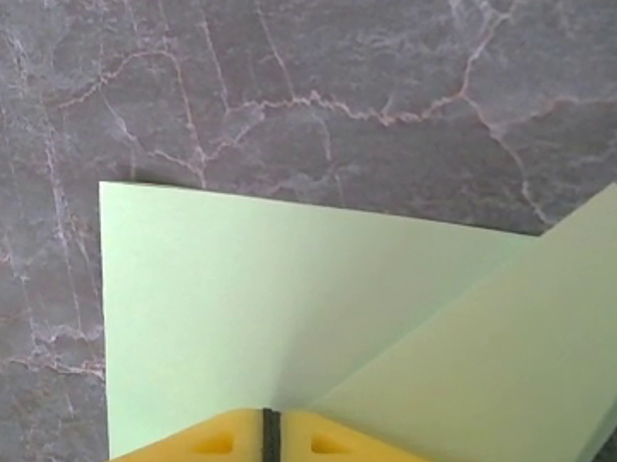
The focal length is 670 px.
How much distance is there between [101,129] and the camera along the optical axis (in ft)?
0.351

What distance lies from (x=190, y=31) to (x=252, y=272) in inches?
1.39

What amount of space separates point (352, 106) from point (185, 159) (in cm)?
2.9

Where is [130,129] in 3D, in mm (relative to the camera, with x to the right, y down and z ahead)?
(-28, -16, 103)

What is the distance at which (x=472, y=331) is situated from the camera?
77 millimetres

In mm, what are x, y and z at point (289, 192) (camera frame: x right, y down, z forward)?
(-3, -5, 89)

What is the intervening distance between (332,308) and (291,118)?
0.083ft

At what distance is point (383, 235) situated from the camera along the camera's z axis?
3.22 inches

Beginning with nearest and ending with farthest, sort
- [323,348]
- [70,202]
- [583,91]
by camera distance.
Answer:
[583,91]
[323,348]
[70,202]

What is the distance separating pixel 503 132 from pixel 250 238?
0.124ft

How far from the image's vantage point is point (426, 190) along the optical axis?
0.257ft

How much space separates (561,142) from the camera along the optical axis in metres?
0.069

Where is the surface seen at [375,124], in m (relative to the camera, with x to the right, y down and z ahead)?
(0.008, -0.013, 0.080)

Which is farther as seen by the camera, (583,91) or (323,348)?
(323,348)

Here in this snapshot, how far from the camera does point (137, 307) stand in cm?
10.9

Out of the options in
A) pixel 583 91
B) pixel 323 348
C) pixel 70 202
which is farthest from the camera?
pixel 70 202

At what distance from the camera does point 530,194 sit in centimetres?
7.2

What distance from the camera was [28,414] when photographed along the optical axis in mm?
133

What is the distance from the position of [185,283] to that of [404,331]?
3.6cm

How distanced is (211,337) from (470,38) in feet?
0.186

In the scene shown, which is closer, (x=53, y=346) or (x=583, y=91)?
(x=583, y=91)

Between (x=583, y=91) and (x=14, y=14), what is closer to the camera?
(x=583, y=91)

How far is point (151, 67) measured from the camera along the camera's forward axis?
0.099 meters
